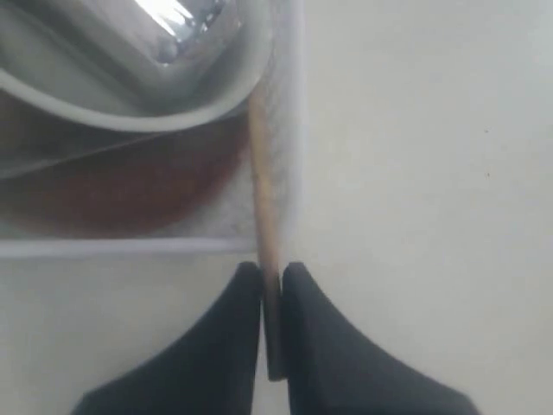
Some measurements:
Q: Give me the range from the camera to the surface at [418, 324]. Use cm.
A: roughly 22cm
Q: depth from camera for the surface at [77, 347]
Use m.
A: roughly 0.19m
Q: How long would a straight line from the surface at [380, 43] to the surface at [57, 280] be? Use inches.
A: roughly 8in
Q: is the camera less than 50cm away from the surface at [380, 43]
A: yes
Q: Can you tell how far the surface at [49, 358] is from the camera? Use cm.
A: roughly 18cm
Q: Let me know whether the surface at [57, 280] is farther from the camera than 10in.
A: no
